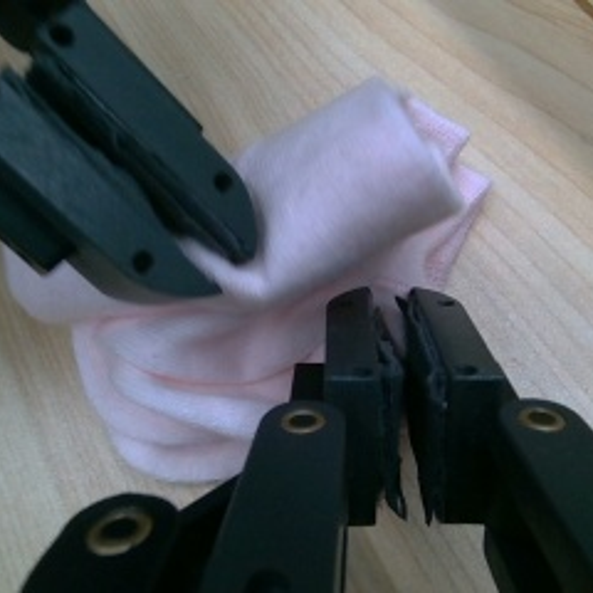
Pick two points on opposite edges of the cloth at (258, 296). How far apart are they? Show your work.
True size: about 10.3 cm
Edges: (82, 379), (485, 192)
Apparent size = sqrt((485 - 82)^2 + (379 - 192)^2) = 444 px
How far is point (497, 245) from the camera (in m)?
0.130
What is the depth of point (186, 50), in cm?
15.7
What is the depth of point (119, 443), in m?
0.108
